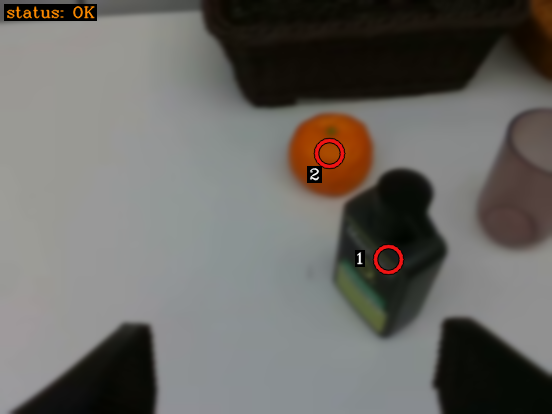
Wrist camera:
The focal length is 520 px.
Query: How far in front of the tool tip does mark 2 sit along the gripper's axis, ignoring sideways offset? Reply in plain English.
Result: 31.7cm ahead.
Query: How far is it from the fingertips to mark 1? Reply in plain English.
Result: I'd put it at 20.4cm.
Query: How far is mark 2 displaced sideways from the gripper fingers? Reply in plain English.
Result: Something like 3.9cm to the right.
